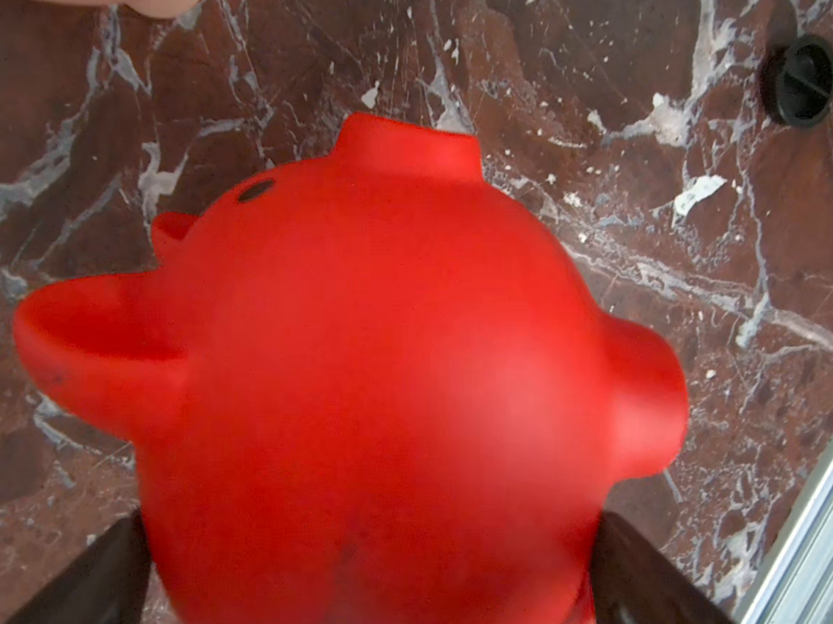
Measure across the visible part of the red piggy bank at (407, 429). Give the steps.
Physical span: about 8.7 cm
Edges: (163, 581), (601, 310)
Apparent span = sqrt((601 - 163)^2 + (581 - 310)^2) = 515 px
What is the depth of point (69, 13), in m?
0.13
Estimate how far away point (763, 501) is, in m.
0.24
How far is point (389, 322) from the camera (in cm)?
6.8
